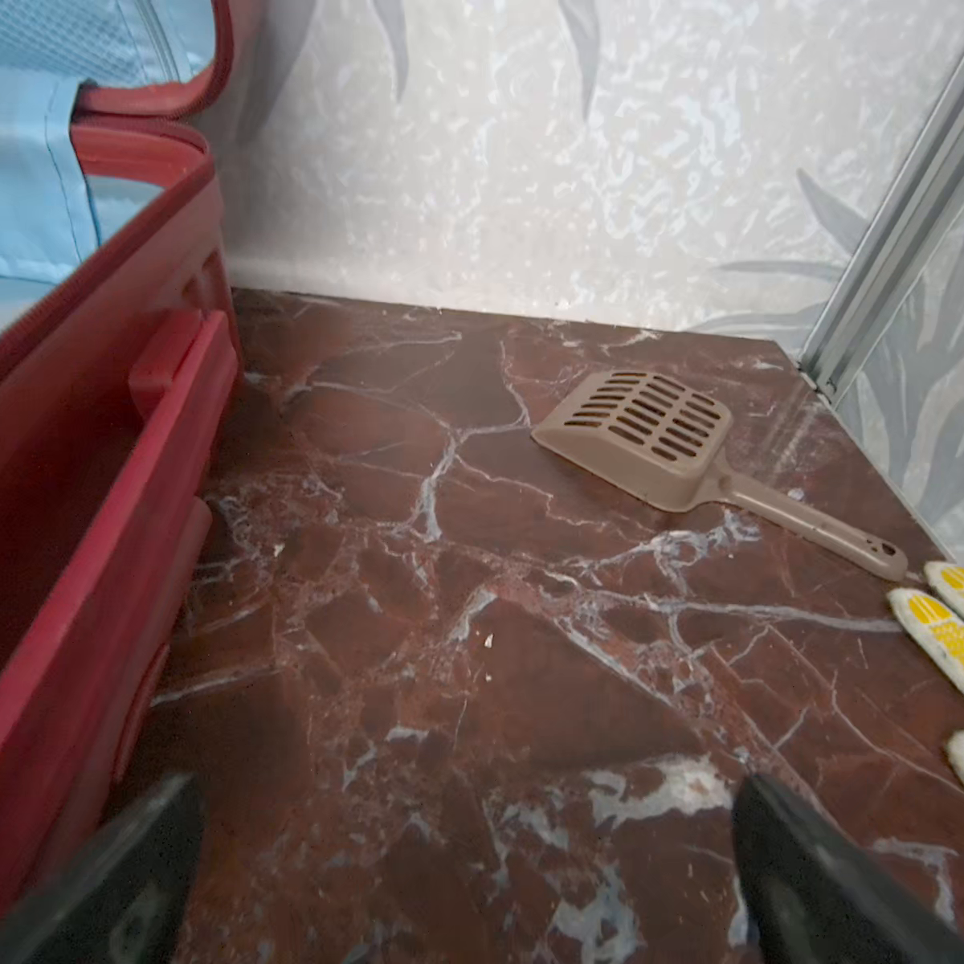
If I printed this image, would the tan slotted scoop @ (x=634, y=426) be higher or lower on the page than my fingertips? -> higher
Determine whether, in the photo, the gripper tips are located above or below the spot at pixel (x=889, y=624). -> below
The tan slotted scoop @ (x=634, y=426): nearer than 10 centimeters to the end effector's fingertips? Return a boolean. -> false
